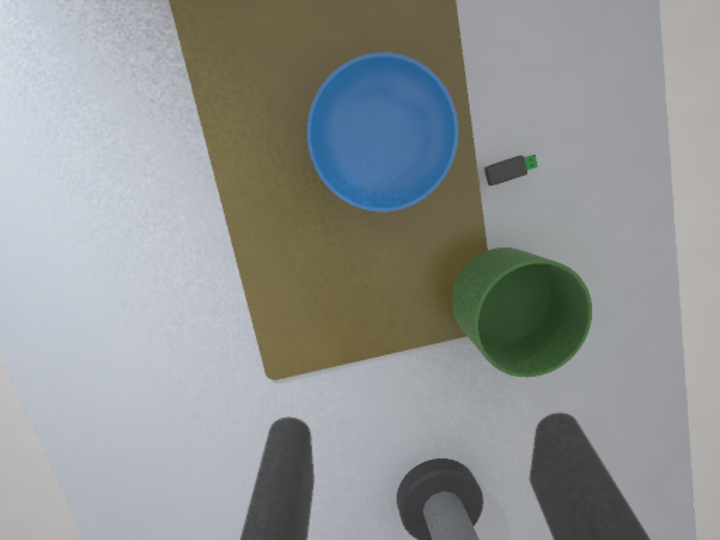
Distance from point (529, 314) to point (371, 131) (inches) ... 9.3 in
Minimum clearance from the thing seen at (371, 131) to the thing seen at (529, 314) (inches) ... 3.3 in
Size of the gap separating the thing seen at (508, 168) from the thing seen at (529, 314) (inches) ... 2.4 in
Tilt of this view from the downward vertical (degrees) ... 15°
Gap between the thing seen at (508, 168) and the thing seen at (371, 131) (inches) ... 1.8 in
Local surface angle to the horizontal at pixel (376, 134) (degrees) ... 0°
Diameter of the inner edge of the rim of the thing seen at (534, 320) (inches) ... 3.9 in
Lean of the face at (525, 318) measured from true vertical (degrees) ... 90°
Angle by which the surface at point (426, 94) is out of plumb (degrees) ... 43°
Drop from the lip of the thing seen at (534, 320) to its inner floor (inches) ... 2.5 in
